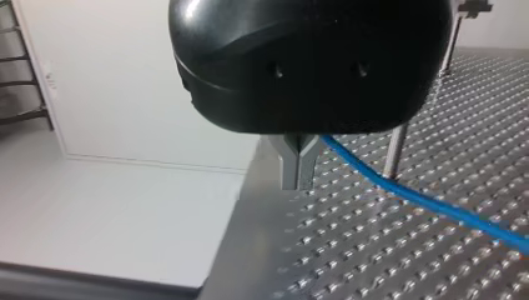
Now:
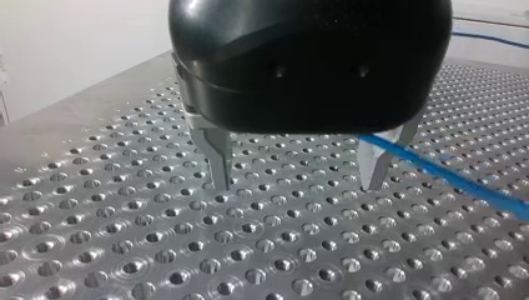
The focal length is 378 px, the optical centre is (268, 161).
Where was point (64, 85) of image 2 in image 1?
[113, 96]
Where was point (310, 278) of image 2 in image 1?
out of view
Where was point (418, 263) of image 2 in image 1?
out of view
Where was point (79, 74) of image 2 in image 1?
[127, 84]
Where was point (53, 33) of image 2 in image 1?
[98, 48]
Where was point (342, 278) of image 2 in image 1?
out of view
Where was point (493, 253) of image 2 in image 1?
out of view
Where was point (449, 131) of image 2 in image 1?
out of view
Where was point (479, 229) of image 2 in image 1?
out of view
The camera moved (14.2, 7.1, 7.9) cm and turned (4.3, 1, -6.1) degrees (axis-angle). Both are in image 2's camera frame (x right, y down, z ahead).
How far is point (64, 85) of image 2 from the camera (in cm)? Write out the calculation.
Match in image 1: (113, 96)
Lens distortion: small
With the camera's turn undone = (113, 96) rotated by (-4.3, -1, 6.1) degrees = (113, 108)
Disparity in x = 113 - 64 = 49 px
Pixels from centre = 113 - 268 = -155 px
Depth = (focal length · move right - pixels from centre · move ahead) / disparity = (378 · 14.2 - (-155) · 7.9) / 49 = (5367.6 - (-1224.5)) / 49 = 6592.1 / 49 = 134.5 cm
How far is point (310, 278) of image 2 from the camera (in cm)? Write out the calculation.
Match in image 1: out of view, so can't triangulate
Depth by eye ≈ 16.3 cm
